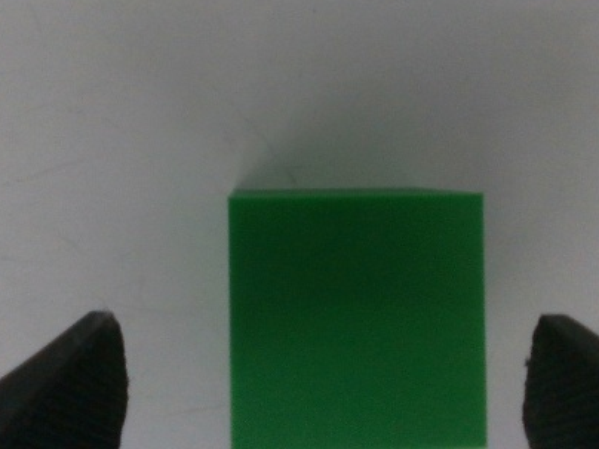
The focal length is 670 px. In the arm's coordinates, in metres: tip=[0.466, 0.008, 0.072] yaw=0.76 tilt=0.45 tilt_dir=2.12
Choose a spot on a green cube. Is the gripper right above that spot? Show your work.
Green cube: pixel (356, 316)
Spot straight below the gripper: (317, 360)
Error right in the picture: about 0.008 m
Error up in the picture: about 0.008 m
Picture right, in the arm's axes = (cos(yaw), sin(yaw)) = (cos(0.76), sin(0.76)) = (0.725, 0.689)
Picture up, in the arm's axes = (-sin(yaw), cos(yaw)) = (-0.689, 0.725)
Move = error right * picture right + error up * picture up = 0.008 * (0.725, 0.689) + 0.008 * (-0.689, 0.725) = (0.000, 0.011) m
Target = tip + move = (0.466, 0.008) + (0.000, 0.011) = (0.466, 0.019) m
Distance to move = sqrt(0.000^2 + 0.011^2) = 0.011 m
Lined up (within 0.02 m)? 0.011 < 0.02, so yes
